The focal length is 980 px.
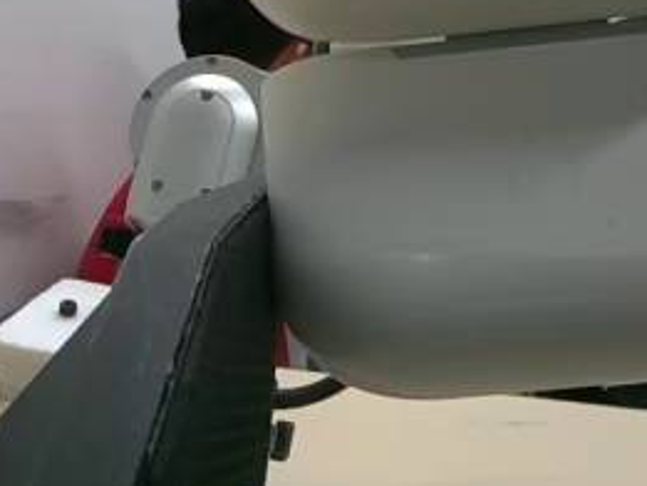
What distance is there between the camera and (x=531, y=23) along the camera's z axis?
8.7cm

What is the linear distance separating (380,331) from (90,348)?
0.027 meters

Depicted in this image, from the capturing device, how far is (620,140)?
8.5 centimetres

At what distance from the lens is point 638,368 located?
0.087 meters

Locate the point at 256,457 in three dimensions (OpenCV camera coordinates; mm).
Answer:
(-6, 18, 86)

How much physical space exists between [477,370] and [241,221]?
25 millimetres

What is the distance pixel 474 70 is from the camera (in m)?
0.089

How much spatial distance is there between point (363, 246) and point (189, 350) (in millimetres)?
23

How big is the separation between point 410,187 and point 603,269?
19 mm

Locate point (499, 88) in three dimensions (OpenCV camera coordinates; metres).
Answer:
(0.016, -0.014, 0.088)

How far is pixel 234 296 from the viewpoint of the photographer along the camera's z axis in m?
0.083

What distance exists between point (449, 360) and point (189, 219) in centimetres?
2.7

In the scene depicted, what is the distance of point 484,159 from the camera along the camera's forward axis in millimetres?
88

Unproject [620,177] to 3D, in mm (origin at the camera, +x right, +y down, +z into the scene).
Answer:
(26, -6, 85)

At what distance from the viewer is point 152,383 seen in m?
0.067

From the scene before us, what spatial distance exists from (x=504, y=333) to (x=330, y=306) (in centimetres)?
1.6

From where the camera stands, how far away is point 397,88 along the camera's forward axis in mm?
90

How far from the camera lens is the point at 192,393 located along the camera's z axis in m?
0.068
